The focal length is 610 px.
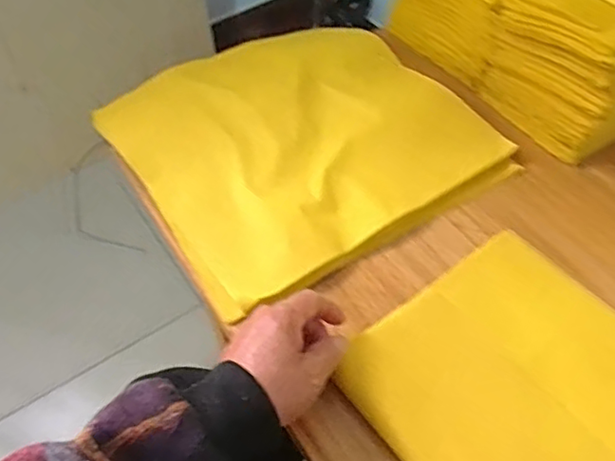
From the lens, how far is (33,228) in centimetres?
113.6

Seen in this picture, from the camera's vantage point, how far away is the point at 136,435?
321mm

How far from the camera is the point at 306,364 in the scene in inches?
15.25

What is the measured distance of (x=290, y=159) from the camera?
566 mm

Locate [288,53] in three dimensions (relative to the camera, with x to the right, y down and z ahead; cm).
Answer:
(-2.1, -19.1, 66.7)

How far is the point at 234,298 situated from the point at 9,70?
2.627 feet

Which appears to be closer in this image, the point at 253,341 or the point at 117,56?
the point at 253,341

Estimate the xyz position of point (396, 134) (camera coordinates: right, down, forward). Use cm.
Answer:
(8.3, -9.0, 58.1)

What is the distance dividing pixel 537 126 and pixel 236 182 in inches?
11.32

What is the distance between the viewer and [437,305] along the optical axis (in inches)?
18.44

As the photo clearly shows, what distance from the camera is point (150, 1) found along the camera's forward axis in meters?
1.145

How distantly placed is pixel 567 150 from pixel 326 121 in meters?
0.220

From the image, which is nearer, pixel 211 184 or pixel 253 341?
pixel 253 341

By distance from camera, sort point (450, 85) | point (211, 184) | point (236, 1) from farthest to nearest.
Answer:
point (236, 1)
point (450, 85)
point (211, 184)

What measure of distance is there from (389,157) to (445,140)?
0.190 ft

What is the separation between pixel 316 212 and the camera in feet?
1.749

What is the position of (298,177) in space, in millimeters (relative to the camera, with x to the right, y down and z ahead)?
(-8, -47, 553)

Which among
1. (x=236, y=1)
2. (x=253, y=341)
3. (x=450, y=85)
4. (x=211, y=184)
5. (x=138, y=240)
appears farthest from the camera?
(x=236, y=1)

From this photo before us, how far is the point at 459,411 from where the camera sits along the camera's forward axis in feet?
1.408

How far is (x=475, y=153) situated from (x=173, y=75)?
310mm

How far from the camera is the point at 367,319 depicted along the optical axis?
0.482 metres

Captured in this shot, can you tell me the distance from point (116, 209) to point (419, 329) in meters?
0.804

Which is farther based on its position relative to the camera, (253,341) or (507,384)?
(507,384)
